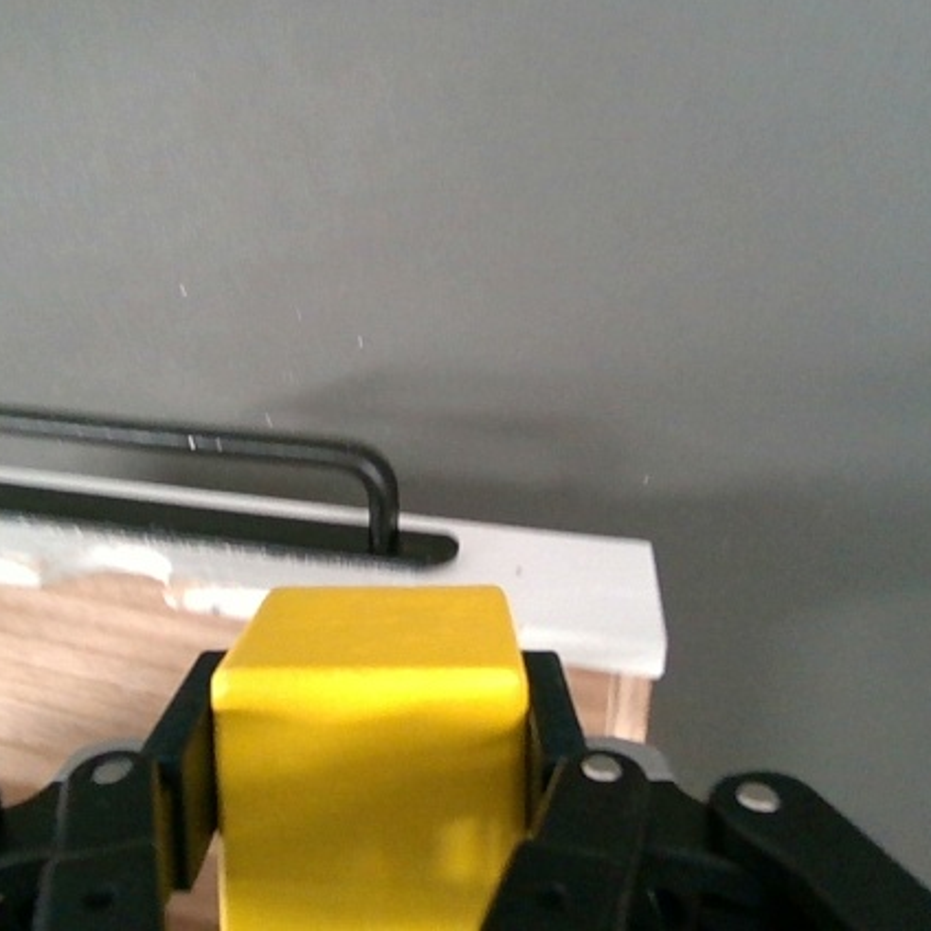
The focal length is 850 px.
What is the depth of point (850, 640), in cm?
39.4
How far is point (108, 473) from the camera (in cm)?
44.4
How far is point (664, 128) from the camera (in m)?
0.363
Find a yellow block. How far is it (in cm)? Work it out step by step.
Location: (369, 701)
Edge pixels: (216, 761), (524, 757)
Span in the image = sqrt((524 - 216)^2 + (761 - 757)^2) = 308 px
Real span ≈ 4.8 cm
Depth = focal length * real span / span in the image = 850 * 4.8 / 308 = 13.2 cm
